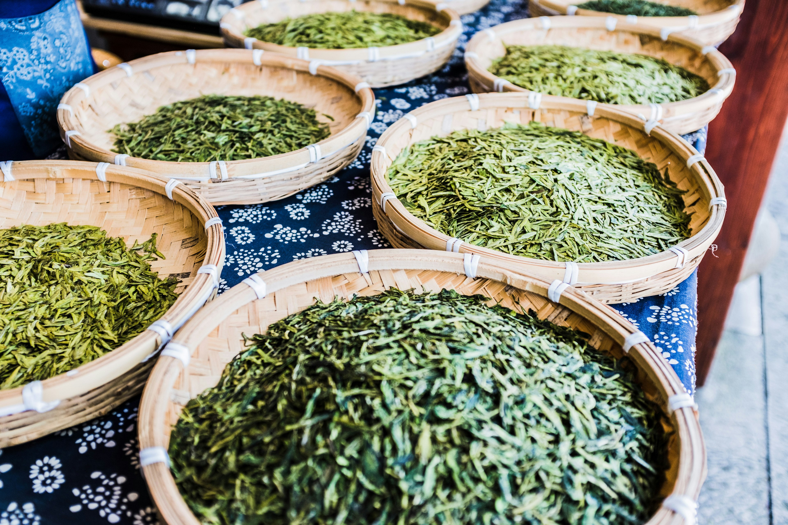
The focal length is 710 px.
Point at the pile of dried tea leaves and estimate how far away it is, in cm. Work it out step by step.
Position in the image: (541, 193)
Edge pixels: (390, 171), (688, 216)
Apparent span = sqrt((688 - 390)^2 + (216 - 171)^2) = 301 px
Real span ≈ 29.2 cm
Distance from the camera = focal length * real span / apparent span = 710 * 29.2 / 301 = 68.9 cm
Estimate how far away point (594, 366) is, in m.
0.53
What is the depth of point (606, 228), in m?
0.65
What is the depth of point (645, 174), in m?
0.74
